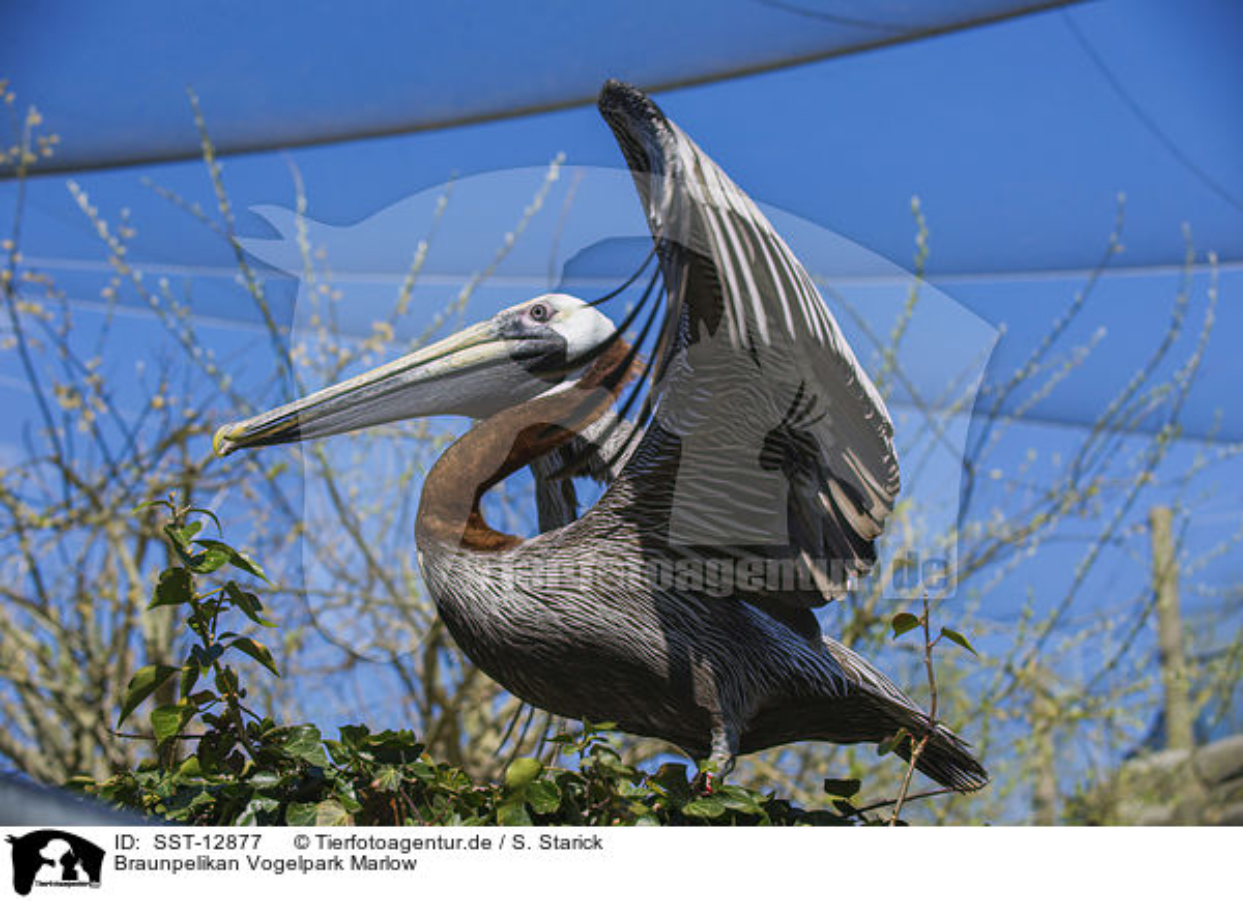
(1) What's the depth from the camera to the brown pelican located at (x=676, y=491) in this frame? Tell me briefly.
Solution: Approximately 1.63 metres.
